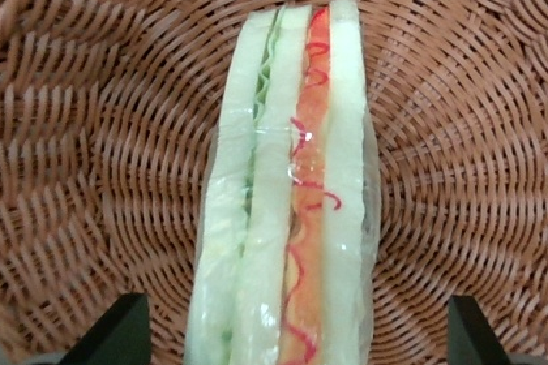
How far must I translate sideways so my jaws align with the wrapped sandwich @ (x=291, y=239)? [centimetres]
Answer:
About 0.2cm left, I think.
Alignment to the basket @ (x=532, y=82), two components please: lateral and vertical. [centimetres]
Answer:
9.9cm right and 6.7cm up, then it's aligned.
Is it an upward or downward move in the gripper's image to point at the wrapped sandwich @ (x=291, y=239)?
Answer:
Camera frame says up.
Would the gripper still be short of the basket @ (x=532, y=82) after advancing 4cm in the direction it points?
Answer:
Yes.
